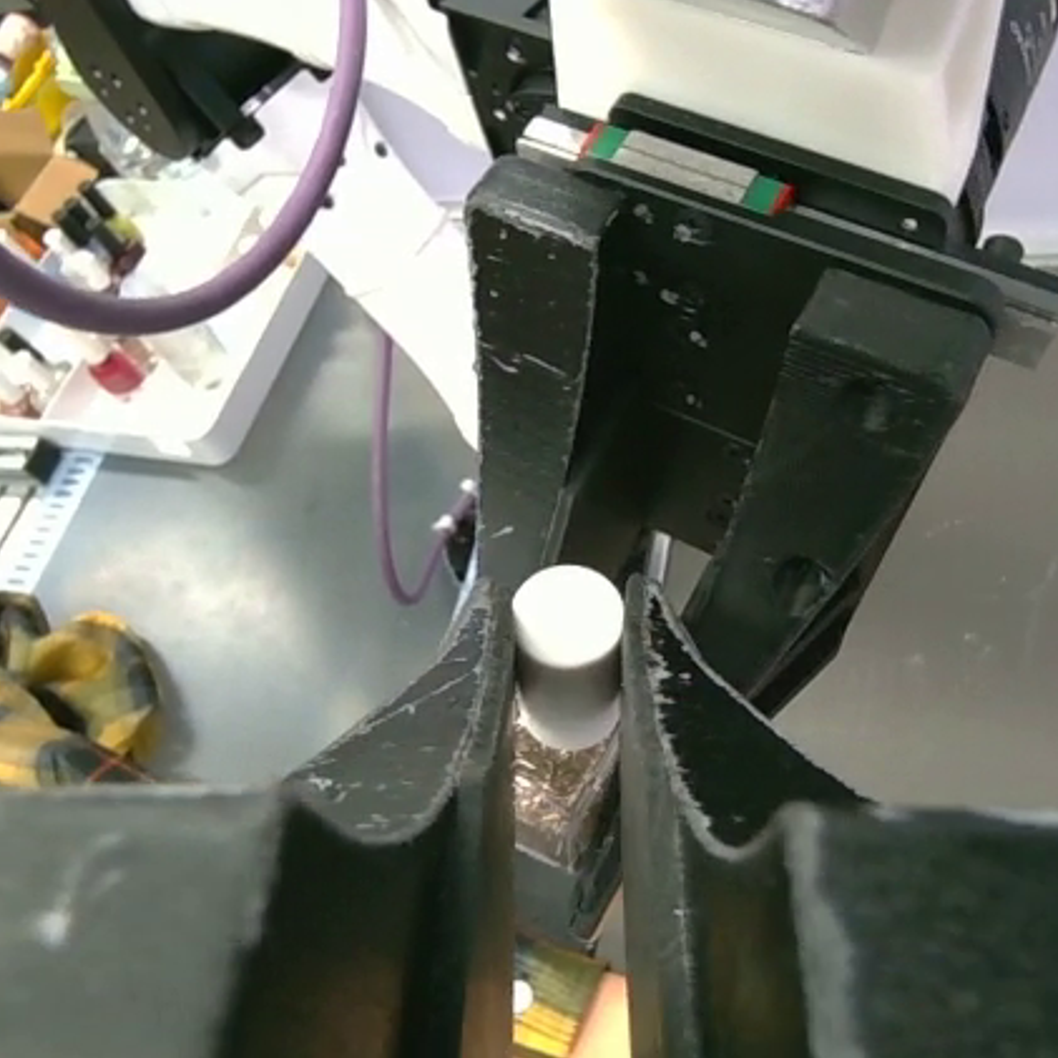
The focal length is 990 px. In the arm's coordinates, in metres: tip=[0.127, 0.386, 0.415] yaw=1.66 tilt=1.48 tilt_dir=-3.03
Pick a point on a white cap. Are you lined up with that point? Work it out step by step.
White cap: pixel (566, 604)
Going straight down, the gripper lands at: (759, 972)
Gap right in the picture ~ 0.002 m
Gap up in the picture ~ -0.008 m (measured parallel to the ground, though from here the point appears above the landing spot)
Picture right, in the arm's axes = (cos(yaw), sin(yaw)) = (cos(1.66), sin(1.66)) = (-0.089, 0.996)
Picture up, in the arm's axes = (-sin(yaw), cos(yaw)) = (-0.996, -0.089)
Move = gap right * picture right + gap up * picture up = 0.002 * (-0.089, 0.996) + (-0.008) * (-0.996, -0.089) = (0.008, 0.003) m
Goal = tip + move = (0.127, 0.386) + (0.008, 0.003) = (0.135, 0.389) m
Distance to move = sqrt(0.008**2 + 0.003**2) = 0.009 m
Lined up (within 0.02 m)? 0.009 < 0.02, so yes
